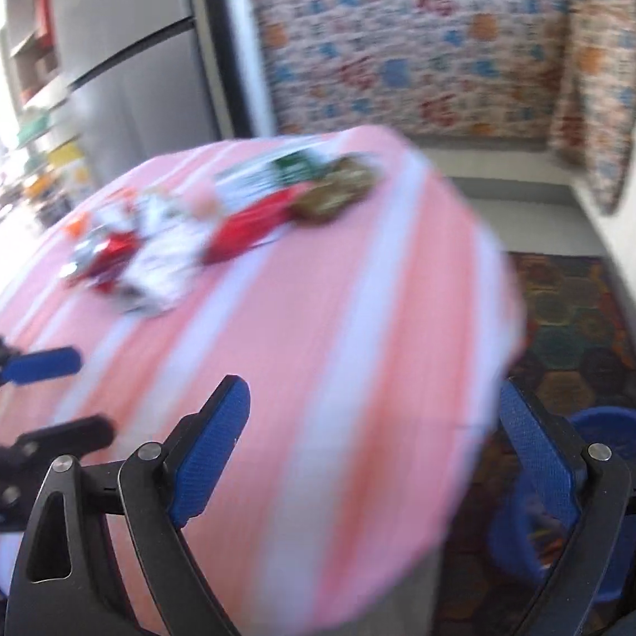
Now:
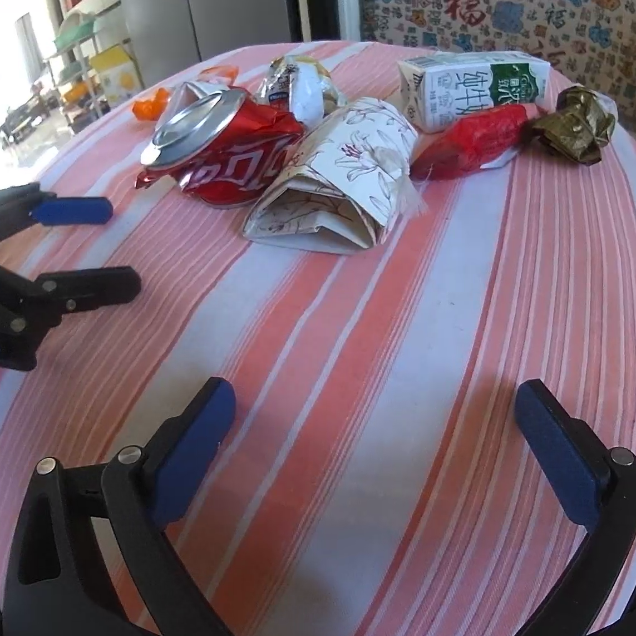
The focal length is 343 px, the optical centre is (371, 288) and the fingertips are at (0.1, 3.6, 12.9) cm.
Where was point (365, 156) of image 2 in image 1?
[160, 258]
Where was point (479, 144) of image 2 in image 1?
[246, 231]
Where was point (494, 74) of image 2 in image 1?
[279, 166]
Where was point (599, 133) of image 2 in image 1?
[354, 191]
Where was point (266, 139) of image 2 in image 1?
[127, 253]
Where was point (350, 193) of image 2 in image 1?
[145, 283]
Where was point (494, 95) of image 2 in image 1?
[281, 183]
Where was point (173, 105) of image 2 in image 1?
[88, 228]
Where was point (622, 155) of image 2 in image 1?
[391, 198]
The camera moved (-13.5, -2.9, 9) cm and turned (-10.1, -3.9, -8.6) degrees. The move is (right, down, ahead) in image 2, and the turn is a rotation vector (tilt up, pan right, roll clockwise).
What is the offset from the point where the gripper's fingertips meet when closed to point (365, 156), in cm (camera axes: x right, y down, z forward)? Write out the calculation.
Match in image 1: (160, 258)
Lens distortion: too large to triangulate
Depth ≈ 13.2 cm
Right of the camera ≈ -0.2 cm
Down from the camera ≈ -5.4 cm
Offset = (right, down, depth) − fingertips = (-0.2, -5.4, 13.2) − (0.1, 3.6, 12.9) = (-0.3, -9.0, 0.3) cm
Between the fingers? no
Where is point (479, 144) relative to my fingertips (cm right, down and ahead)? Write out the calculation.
Match in image 1: (246, 231)
Lens distortion: too large to triangulate
Depth ≈ 17.1 cm
Right of the camera ≈ 5.9 cm
Down from the camera ≈ -7.9 cm
Offset = (right, down, depth) − fingertips = (5.9, -7.9, 17.1) − (0.1, 3.6, 12.9) = (5.8, -11.5, 4.2) cm
Between the fingers? no
